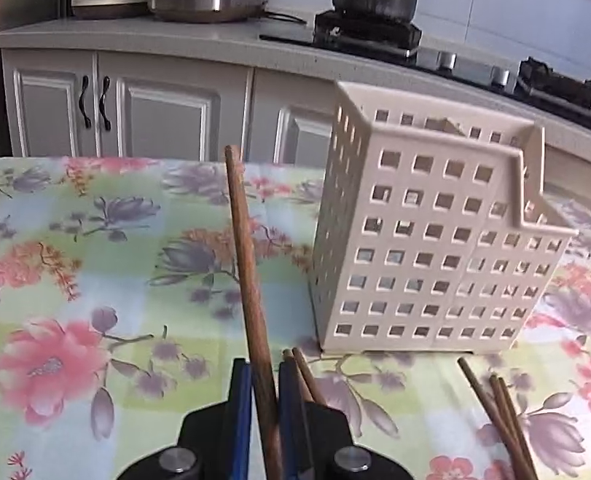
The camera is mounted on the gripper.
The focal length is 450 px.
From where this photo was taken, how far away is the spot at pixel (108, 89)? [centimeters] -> 89.9
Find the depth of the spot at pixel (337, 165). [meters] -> 0.259
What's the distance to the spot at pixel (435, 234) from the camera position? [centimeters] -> 23.1
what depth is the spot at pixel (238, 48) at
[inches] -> 29.3
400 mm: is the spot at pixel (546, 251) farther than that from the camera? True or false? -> False.
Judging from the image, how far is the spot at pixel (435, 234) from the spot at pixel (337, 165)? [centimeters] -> 7.0
